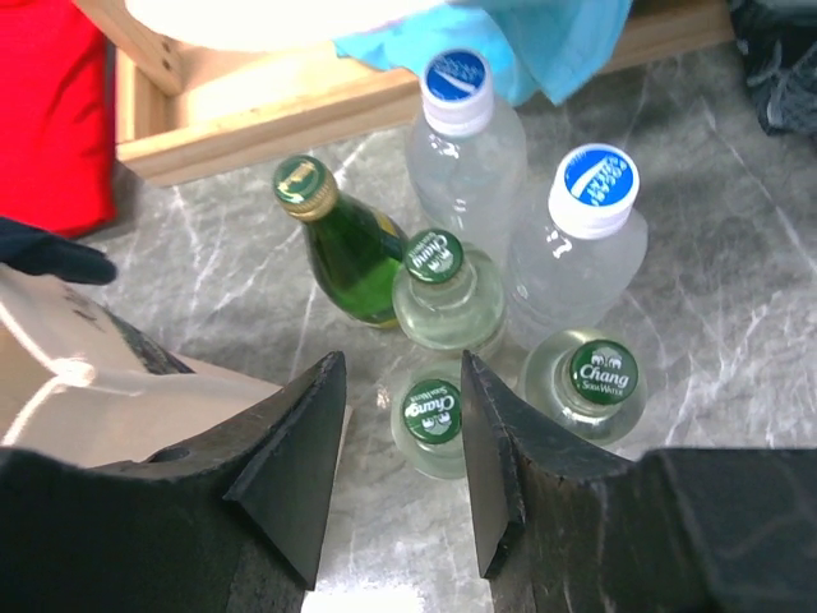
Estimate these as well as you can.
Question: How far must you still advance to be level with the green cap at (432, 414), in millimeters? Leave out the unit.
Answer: 17

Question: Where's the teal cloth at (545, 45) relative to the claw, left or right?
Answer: right

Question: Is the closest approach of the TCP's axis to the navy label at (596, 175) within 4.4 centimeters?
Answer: No

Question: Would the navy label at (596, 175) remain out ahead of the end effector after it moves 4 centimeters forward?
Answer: Yes

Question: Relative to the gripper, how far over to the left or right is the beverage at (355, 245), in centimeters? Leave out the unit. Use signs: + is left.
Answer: 3

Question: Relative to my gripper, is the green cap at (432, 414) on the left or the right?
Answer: right

